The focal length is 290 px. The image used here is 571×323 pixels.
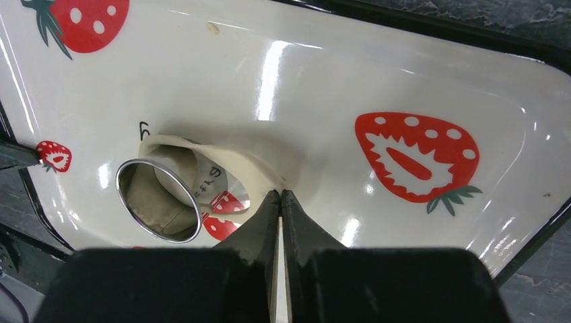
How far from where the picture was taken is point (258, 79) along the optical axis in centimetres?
15.0

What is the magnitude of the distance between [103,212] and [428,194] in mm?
267

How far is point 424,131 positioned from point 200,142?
0.128 meters

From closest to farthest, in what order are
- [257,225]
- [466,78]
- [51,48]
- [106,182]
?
1. [257,225]
2. [466,78]
3. [51,48]
4. [106,182]

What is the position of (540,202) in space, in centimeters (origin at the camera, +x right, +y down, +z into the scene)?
(11.6, 1.8, 13.0)

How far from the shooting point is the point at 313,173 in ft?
0.543

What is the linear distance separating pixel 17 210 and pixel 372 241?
39.7cm

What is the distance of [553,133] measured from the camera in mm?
115

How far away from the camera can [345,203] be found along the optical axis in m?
0.168

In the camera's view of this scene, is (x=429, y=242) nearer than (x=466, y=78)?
No

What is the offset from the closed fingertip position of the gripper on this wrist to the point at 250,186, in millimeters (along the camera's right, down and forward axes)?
(-17, -4, 11)

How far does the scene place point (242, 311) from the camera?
0.151 feet

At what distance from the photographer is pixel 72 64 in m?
0.190

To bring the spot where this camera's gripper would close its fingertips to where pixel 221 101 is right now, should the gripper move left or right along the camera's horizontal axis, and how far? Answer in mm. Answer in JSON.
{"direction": "left", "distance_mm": 34}

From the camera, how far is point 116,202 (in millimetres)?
248

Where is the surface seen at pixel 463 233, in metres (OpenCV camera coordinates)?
(0.094, 0.037, 0.151)

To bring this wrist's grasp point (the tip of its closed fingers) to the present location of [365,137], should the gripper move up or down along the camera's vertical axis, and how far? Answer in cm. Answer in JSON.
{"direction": "up", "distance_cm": 3.0}

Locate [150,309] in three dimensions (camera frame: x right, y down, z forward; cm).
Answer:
(-1.4, 1.5, 3.0)

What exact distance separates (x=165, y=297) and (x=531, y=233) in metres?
0.171

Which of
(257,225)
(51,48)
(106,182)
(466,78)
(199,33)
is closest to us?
(257,225)

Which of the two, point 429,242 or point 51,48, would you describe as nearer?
point 429,242

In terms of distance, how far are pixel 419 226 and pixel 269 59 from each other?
0.119 m

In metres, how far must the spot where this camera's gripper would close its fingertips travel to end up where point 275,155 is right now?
0.029

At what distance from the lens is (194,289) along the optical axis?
3.1 centimetres

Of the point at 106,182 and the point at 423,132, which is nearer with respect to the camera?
the point at 423,132

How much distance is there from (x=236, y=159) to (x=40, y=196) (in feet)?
0.796

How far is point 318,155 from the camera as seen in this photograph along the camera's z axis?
15.9 cm
